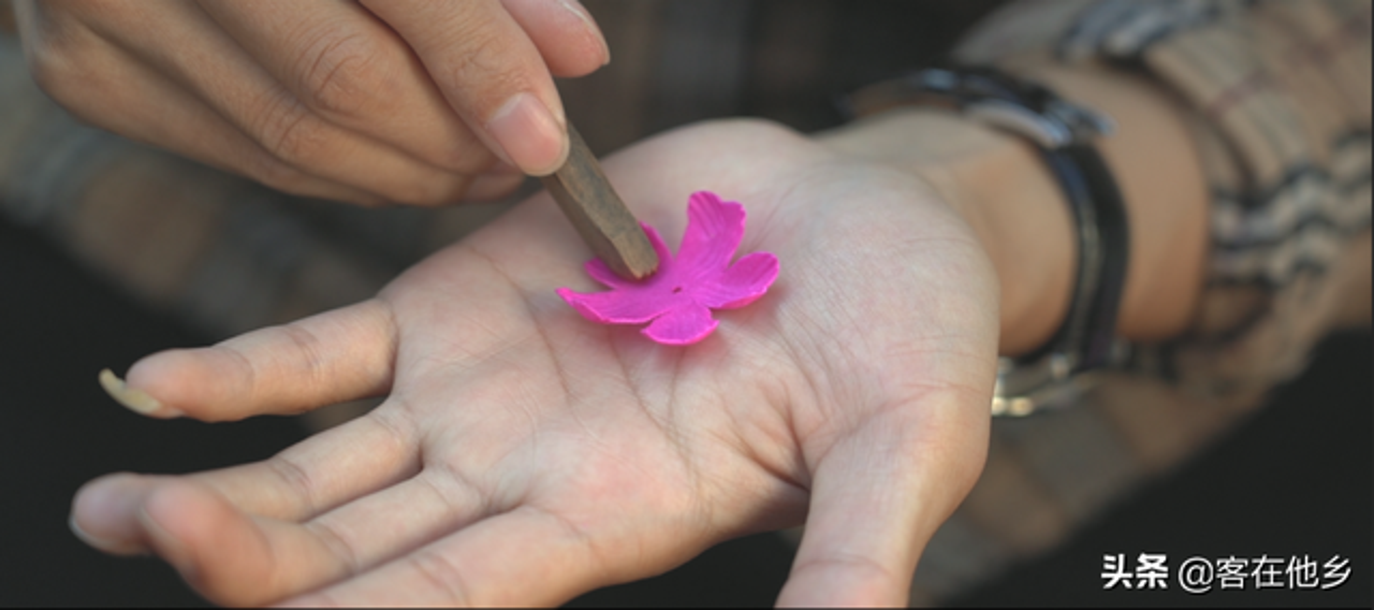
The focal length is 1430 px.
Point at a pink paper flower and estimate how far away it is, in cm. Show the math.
Location: (683, 278)
Opposite edges: (587, 318), (767, 252)
Span in the image = sqrt((767 - 587)^2 + (318 - 252)^2) = 192 px
True span: about 3.9 cm
Depth = focal length * true span / span in the image = 1430 * 3.9 / 192 = 29.0 cm
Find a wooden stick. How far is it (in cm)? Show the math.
Location: (600, 213)
Opposite edges: (567, 127), (642, 278)
Span in the image = sqrt((642 - 567)^2 + (278 - 127)^2) = 169 px
True span: about 3.4 cm
Depth = focal length * true span / span in the image = 1430 * 3.4 / 169 = 28.8 cm
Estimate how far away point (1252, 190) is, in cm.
35.3
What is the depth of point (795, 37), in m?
0.434
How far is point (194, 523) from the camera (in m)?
0.211
